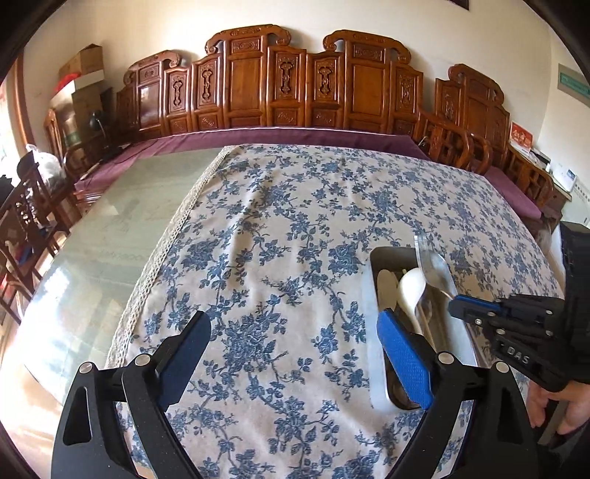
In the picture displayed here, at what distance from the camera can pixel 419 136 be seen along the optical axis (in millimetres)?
1068

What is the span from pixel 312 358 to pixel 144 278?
28.8 centimetres

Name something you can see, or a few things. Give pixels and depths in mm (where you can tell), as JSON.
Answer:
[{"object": "white spoon", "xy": [411, 289], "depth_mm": 250}, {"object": "purple cushion", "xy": [295, 135], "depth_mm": 1050}, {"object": "tray", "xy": [372, 295], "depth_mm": 249}, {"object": "blue floral tablecloth", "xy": [280, 228], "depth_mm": 392}, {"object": "fork", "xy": [430, 262], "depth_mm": 275}, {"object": "glass-topped table", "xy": [122, 228]}]

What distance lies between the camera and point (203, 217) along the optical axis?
41.5 cm

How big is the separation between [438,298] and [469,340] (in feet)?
0.304

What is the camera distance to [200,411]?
19.1 centimetres

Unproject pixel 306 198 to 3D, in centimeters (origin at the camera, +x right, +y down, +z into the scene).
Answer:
(2.4, -10.8, 45.6)

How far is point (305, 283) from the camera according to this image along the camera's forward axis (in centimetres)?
31.4

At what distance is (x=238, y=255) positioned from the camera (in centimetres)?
34.6

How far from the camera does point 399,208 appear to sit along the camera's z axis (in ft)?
1.449

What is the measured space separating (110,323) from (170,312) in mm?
117

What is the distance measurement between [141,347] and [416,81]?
5.329 ft

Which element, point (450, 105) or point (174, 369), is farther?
point (450, 105)

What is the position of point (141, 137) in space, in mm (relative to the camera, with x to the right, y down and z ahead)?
(-1111, -818, 1211)

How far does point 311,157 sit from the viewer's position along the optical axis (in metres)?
0.583

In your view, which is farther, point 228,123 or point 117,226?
point 228,123

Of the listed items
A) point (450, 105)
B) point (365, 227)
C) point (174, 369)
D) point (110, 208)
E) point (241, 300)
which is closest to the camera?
point (174, 369)

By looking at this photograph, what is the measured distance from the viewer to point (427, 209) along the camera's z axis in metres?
0.446
